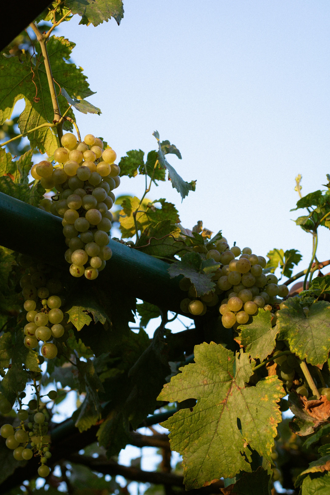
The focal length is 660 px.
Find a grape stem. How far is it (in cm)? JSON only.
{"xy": [49, 76], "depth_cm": 75.5}
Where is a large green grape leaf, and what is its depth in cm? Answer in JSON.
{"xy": [221, 414], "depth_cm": 68.0}
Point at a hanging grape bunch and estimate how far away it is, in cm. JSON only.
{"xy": [82, 200], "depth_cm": 69.1}
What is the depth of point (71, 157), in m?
0.710
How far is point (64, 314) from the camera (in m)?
0.719
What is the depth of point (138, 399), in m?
0.865
